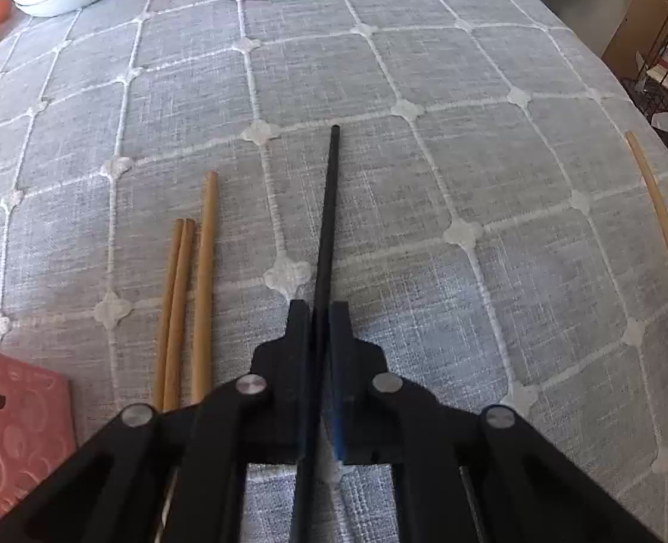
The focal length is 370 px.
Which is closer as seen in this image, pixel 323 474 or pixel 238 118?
pixel 323 474

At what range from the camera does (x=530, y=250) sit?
140 mm

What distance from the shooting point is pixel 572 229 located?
14.4cm

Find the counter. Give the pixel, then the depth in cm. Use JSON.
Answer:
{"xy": [453, 85], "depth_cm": 17.1}

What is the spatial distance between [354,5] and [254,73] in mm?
93

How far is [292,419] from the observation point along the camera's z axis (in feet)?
0.24

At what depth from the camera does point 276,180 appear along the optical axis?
14.8cm

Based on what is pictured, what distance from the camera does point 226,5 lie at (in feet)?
0.63

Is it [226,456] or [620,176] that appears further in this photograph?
[620,176]

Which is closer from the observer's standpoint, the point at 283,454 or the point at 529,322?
the point at 283,454

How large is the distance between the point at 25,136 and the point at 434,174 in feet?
0.76

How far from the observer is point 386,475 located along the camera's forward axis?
111mm

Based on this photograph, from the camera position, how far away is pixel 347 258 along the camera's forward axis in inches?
5.39

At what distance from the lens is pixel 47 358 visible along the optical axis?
0.12 metres

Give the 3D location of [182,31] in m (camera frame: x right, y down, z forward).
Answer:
(-0.097, -0.150, 0.182)

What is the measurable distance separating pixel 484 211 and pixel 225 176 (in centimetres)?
11.2

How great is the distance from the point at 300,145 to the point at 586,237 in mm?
141

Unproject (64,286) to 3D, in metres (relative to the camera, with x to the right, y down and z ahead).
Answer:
(-0.115, 0.011, 0.126)

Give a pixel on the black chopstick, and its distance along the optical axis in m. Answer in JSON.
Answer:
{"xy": [325, 228], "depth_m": 0.139}
